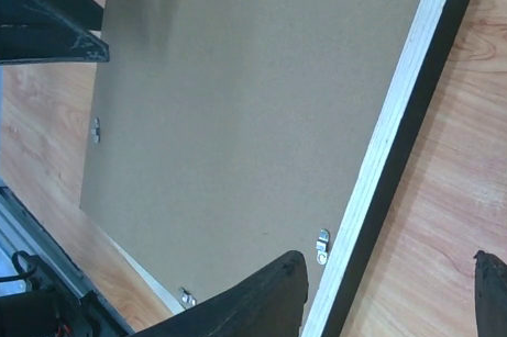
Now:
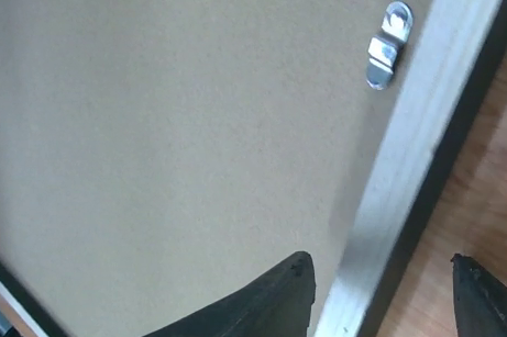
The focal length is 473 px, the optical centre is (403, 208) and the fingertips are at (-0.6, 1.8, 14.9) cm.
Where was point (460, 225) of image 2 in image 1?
[458, 73]
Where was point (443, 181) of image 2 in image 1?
[448, 49]
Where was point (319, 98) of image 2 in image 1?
[380, 6]
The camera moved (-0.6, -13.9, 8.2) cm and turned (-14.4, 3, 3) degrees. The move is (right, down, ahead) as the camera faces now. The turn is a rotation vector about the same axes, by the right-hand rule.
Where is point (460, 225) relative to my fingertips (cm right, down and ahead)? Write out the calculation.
Same point in image 1: (458, 73)
Lens distortion: small
With the camera's turn undone = (458, 73) rotated by (14.4, -3, -3) degrees = (426, -70)
Disparity in y = -70 - 225 = -295 px
Pixels from centre = -70 - 208 = -278 px
Depth = (focal length * move down - pixels from centre * move ahead) / disparity = (473 * (-13.9) - (-278) * 8.2) / (-295) = (-6574.7 - (-2279.6)) / (-295) = -4295.1 / (-295) = 14.6 cm
Right of the camera = (x - centre x) * depth / focal length = (460 - 403) * 14.6 / 473 = 1.8 cm
Down from the camera = (y - centre y) * depth / focal length = (225 - 208) * 14.6 / 473 = 0.5 cm
Offset = (right, down, depth) - fingertips = (1.8, 0.5, 14.6) - (-0.6, 1.8, 14.9) = (2.4, -1.3, -0.3) cm
Is that point where the fingertips would close? maybe
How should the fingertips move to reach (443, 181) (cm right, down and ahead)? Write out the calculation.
Same point in image 1: (448, 49)
Lens distortion: small
With the camera's turn undone = (448, 49) rotated by (14.4, -3, -3) degrees = (414, -100)
Disparity in y = -100 - 181 = -281 px
Pixels from centre = -100 - 208 = -308 px
Depth = (focal length * move down - pixels from centre * move ahead) / disparity = (473 * (-13.9) - (-308) * 8.2) / (-281) = (-6574.7 - (-2525.6)) / (-281) = -4049.1 / (-281) = 14.4 cm
Right of the camera = (x - centre x) * depth / focal length = (443 - 403) * 14.4 / 473 = 1.2 cm
Down from the camera = (y - centre y) * depth / focal length = (181 - 208) * 14.4 / 473 = -0.8 cm
Offset = (right, down, depth) - fingertips = (1.2, -0.8, 14.4) - (-0.6, 1.8, 14.9) = (1.8, -2.6, -0.5) cm
Is that point where the fingertips would close? no
